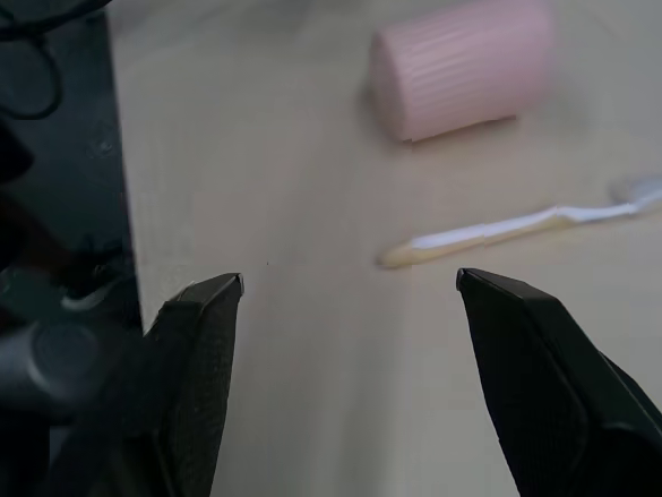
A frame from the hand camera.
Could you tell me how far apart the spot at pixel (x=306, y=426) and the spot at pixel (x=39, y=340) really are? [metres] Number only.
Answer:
0.345
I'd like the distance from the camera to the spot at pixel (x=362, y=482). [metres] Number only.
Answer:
0.200
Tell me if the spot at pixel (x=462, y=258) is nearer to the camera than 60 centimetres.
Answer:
Yep
